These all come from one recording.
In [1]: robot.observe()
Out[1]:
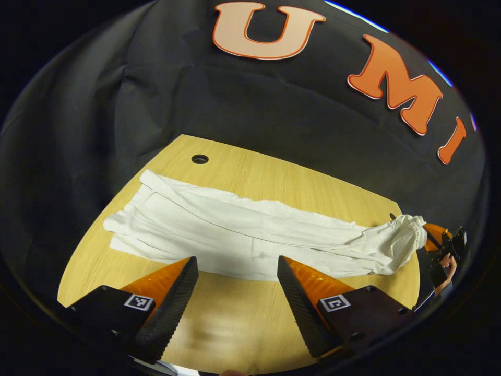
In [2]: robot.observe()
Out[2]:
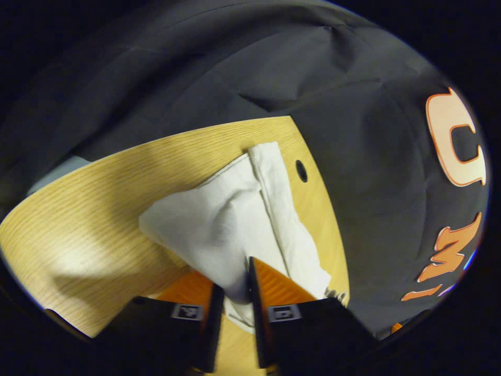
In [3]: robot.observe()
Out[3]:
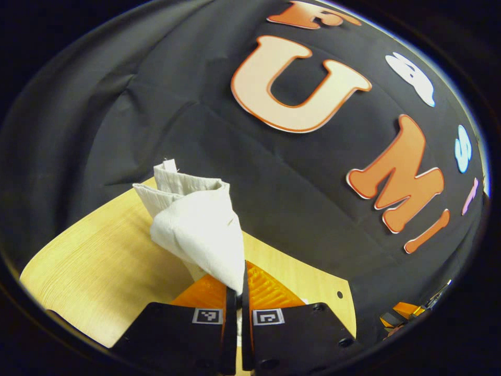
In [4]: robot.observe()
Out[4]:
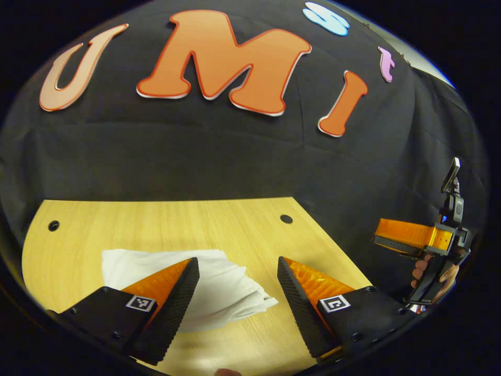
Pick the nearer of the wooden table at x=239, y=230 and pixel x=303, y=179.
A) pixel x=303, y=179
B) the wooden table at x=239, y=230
B
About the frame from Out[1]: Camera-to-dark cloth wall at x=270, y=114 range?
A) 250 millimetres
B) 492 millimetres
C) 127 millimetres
B
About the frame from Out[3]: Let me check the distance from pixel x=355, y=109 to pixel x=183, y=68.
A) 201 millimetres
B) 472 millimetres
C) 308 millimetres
B
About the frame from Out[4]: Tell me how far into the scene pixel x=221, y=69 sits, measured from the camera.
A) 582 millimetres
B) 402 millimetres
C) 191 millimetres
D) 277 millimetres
D
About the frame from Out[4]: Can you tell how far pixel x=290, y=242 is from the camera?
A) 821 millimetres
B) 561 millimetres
B
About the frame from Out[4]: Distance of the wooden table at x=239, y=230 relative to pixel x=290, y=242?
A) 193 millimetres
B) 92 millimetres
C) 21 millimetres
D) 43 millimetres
A
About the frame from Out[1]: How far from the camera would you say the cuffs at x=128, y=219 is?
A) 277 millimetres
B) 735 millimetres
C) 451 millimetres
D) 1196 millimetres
A
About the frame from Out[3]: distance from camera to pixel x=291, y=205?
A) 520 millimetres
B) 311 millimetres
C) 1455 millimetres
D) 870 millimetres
A
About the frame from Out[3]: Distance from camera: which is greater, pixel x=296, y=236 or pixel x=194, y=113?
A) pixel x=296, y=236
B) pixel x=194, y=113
A
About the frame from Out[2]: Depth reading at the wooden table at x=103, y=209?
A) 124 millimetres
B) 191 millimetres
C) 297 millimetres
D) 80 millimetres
D
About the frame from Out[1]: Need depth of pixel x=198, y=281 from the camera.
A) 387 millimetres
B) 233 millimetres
B
